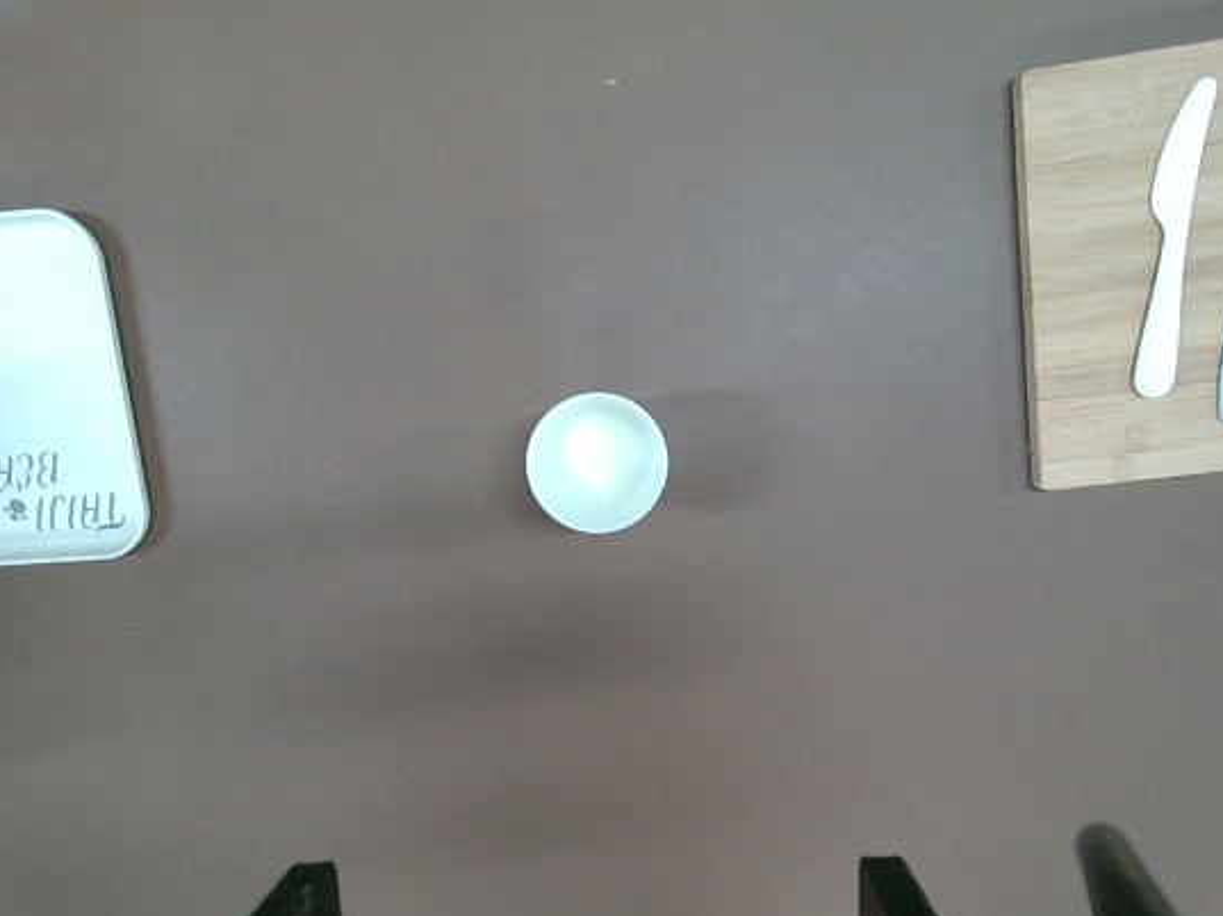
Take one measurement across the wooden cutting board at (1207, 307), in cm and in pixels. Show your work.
Physical size ≈ 23.8 cm
Opposite edges: (1195, 45), (1216, 471)
Apparent size = √((1216 - 1195)² + (471 - 45)²) = 427 px
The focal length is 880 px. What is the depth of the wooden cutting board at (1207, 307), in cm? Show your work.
Distance from the camera = focal length · physical size / apparent size = 880 · 23.8 / 427 = 49.0 cm
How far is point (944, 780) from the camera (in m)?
0.59
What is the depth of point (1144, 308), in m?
0.51
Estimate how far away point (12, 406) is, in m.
0.57
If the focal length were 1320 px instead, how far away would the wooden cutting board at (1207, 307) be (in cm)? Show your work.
Distance from the camera = focal length · physical size / apparent size = 1320 · 23.8 / 427 = 73.6 cm
